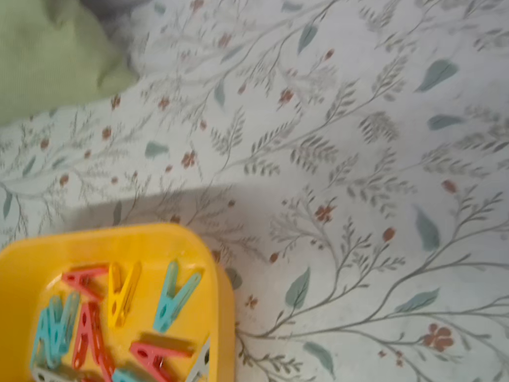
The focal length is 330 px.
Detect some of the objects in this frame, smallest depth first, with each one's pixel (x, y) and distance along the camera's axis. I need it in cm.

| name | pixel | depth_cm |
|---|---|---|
| teal clothespin | [170, 304] | 28.3 |
| red clothespin | [89, 333] | 30.9 |
| yellow clothespin | [120, 293] | 31.3 |
| teal clothespin | [54, 333] | 32.8 |
| red clothespin | [79, 280] | 33.3 |

